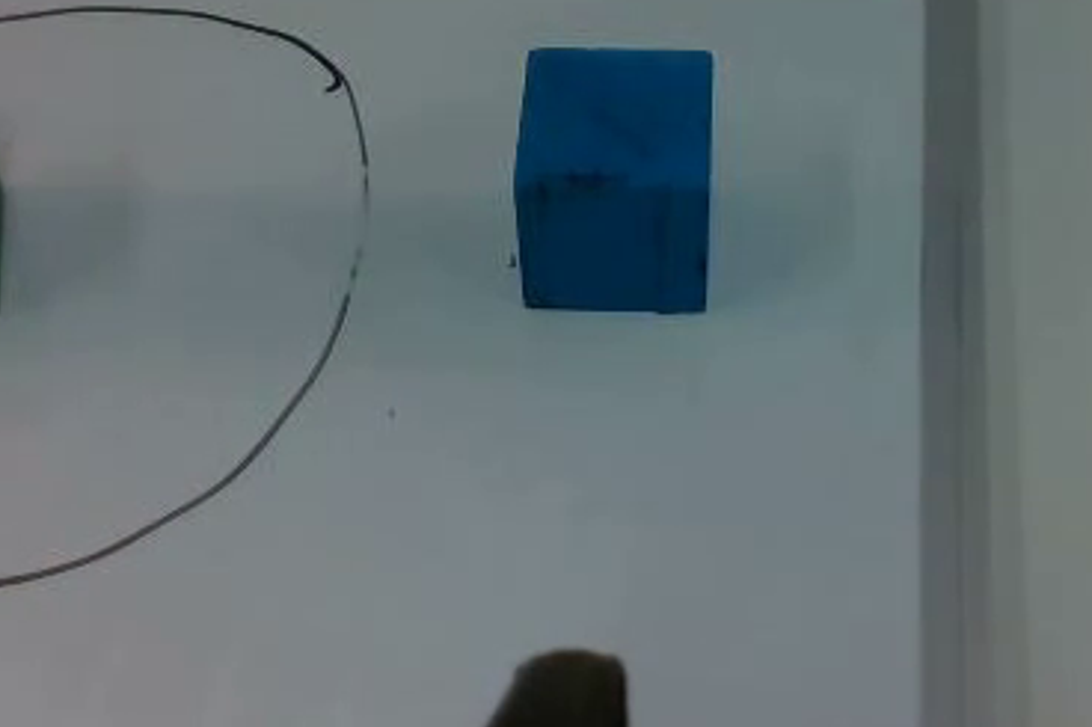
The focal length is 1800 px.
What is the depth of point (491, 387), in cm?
45.9
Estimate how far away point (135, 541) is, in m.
0.429
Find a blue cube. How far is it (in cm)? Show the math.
Location: (618, 120)
Edges: (609, 308), (615, 50)
Apparent size = √((615 - 609)² + (308 - 50)²) = 258 px
Physical size ≈ 6.7 cm
Distance = focal length × physical size / apparent size = 1800 × 6.7 / 258 = 46.7 cm
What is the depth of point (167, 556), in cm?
42.7
